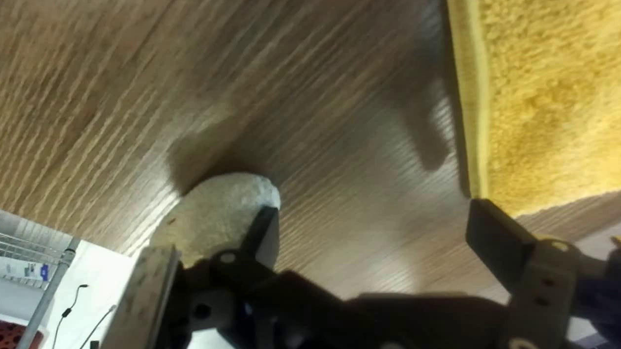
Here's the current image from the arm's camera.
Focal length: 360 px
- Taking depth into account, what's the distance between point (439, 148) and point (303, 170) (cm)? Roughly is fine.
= 6
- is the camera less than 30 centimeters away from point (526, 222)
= Yes.
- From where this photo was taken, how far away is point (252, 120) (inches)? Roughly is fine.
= 6
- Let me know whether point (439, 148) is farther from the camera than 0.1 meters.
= Yes.
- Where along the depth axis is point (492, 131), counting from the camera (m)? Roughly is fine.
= 0.14
